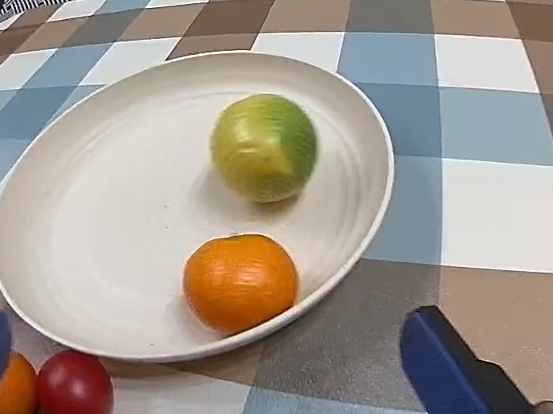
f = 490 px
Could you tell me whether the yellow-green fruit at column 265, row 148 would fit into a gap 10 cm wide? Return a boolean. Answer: True
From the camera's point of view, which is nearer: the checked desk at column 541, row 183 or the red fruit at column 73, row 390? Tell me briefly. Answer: The closer one is the red fruit.
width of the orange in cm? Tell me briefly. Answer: My estimate is 3.9 cm.
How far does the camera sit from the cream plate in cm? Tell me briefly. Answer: Close to 23.4 cm.
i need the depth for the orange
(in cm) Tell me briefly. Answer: Maybe 16.0 cm.
